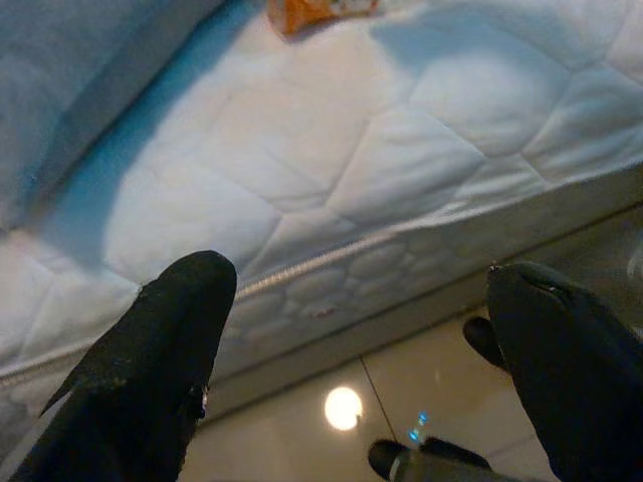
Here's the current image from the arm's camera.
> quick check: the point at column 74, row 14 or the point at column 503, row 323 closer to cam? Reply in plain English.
The point at column 503, row 323, by the look of it.
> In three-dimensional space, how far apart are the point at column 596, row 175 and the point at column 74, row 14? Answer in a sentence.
I get 460 millimeters.
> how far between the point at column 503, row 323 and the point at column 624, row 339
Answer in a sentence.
The distance is about 28 millimeters.
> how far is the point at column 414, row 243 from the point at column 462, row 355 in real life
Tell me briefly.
Around 458 millimeters.
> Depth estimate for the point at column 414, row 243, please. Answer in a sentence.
The depth is 406 millimeters.
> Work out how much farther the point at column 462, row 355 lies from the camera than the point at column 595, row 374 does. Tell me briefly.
by 707 millimeters
